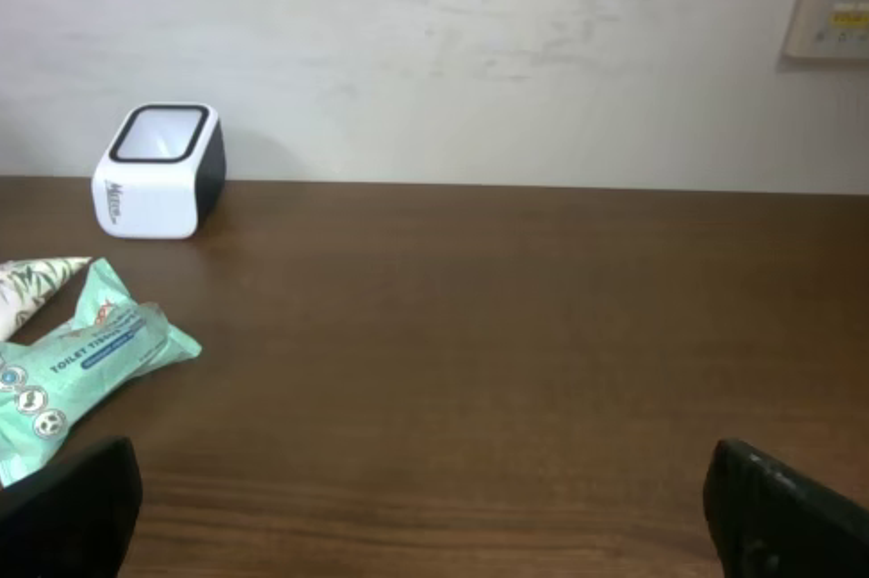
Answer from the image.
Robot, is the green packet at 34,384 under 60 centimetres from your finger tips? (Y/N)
Y
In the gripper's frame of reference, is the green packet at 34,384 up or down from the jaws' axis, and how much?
11.0 centimetres down
